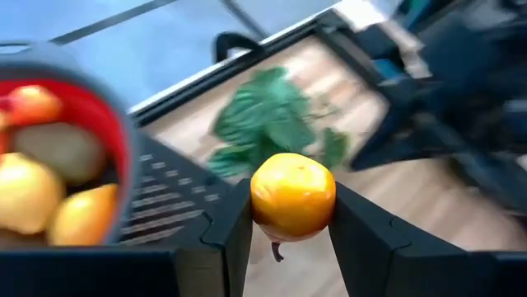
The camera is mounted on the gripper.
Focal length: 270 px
1. The small orange fruit seen at column 293, row 194 — how wide is it in reality?
3.0 cm
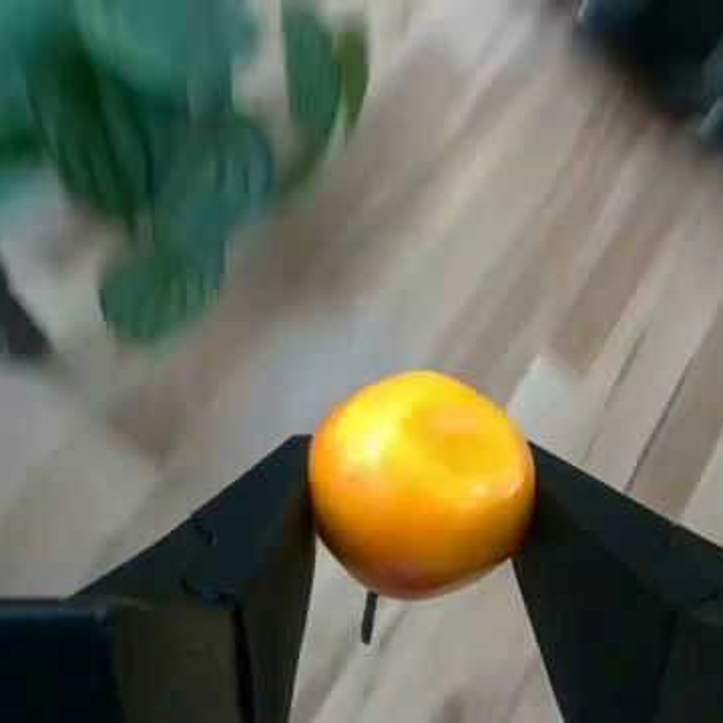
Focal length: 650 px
2. The orange fruit seen at column 420, row 483 — how wide is it in reality?
3.2 cm
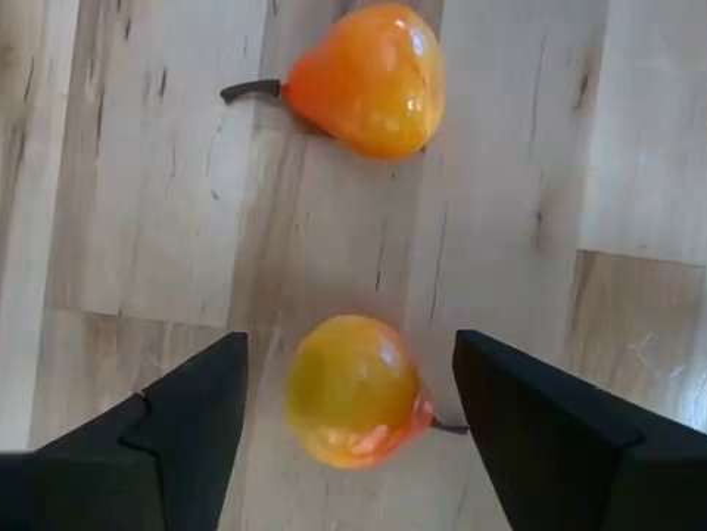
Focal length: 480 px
3. The small glossy orange toy fruit seen at column 352, row 390 — how wide is it in reality?
3.1 cm
